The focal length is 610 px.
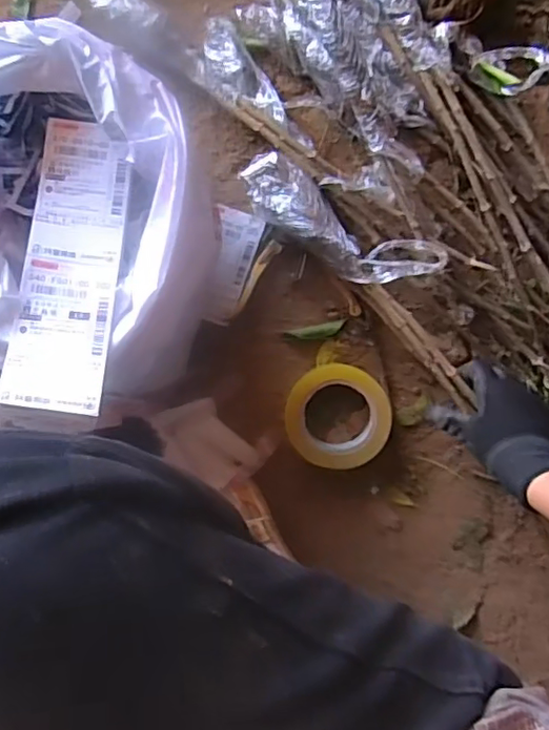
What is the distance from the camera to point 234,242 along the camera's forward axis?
0.69 metres

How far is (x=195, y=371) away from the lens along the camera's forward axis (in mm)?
682

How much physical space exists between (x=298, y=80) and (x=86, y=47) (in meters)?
0.27

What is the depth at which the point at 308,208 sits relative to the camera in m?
0.64

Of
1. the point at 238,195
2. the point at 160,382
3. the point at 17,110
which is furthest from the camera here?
the point at 238,195

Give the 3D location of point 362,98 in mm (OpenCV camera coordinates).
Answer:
(87, -270, 617)

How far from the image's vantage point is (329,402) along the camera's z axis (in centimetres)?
70.9

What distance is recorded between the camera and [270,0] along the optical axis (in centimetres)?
64.6

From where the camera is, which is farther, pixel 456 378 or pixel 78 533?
pixel 456 378

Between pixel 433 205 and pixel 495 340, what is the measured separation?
0.17 m

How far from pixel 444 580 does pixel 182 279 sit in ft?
1.55

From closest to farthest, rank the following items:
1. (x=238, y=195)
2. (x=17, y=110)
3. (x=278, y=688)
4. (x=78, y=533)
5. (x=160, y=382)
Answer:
(x=78, y=533) < (x=278, y=688) < (x=17, y=110) < (x=160, y=382) < (x=238, y=195)

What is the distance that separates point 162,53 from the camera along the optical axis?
63.7cm

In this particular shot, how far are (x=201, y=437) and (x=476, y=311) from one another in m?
0.34

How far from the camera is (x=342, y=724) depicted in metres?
0.34

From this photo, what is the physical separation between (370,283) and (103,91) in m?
0.32

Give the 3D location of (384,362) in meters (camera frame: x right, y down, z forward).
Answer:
(0.123, -0.003, 0.708)

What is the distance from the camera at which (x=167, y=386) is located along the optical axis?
2.094 feet

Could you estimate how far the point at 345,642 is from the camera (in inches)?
13.79

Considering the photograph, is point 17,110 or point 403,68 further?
point 403,68

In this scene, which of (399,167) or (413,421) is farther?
(413,421)

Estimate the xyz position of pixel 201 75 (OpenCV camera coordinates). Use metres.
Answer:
(-0.080, -0.314, 0.645)

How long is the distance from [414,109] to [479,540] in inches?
19.46
